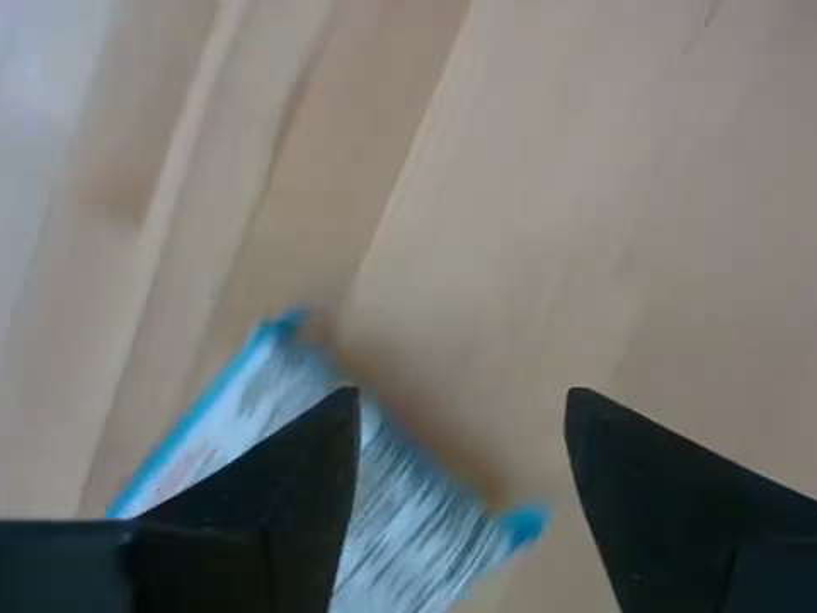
Distance from the fingertips to the loose noodle packet at pixel x=392, y=508: 3.7 inches.
